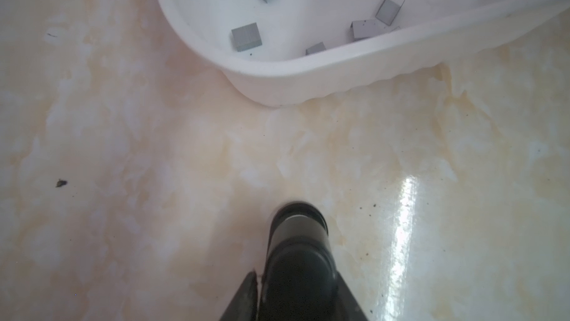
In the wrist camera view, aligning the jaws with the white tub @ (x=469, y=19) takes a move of 73 mm right and 98 mm up.
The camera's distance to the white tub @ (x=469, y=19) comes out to 85 mm.
